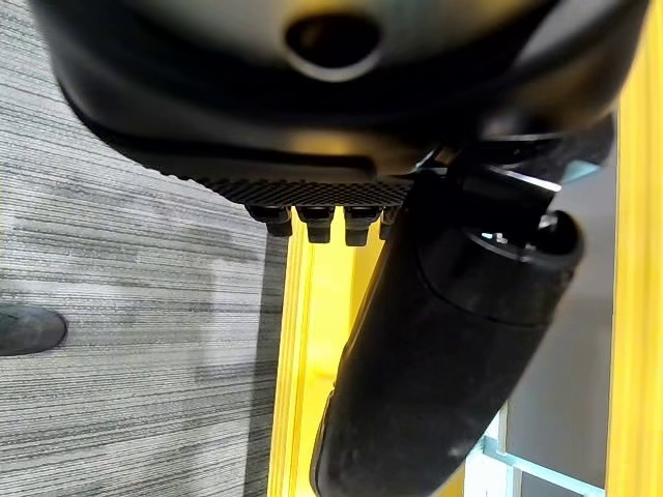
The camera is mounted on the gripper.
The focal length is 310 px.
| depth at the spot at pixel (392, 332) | 70 millimeters |
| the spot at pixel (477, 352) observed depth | 65 millimeters |
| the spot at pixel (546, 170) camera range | 58 millimeters |
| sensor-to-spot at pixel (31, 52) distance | 430 millimeters |
